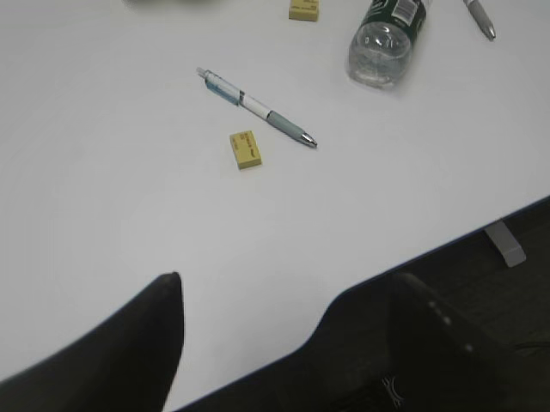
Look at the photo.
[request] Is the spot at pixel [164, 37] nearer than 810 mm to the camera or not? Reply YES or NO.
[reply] YES.
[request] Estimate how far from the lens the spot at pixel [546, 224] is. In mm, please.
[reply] 1246
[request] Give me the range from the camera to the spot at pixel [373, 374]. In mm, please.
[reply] 1017
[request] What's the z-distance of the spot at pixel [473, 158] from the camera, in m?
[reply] 0.397
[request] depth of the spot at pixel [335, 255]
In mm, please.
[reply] 347
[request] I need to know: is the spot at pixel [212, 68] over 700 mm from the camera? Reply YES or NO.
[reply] NO.
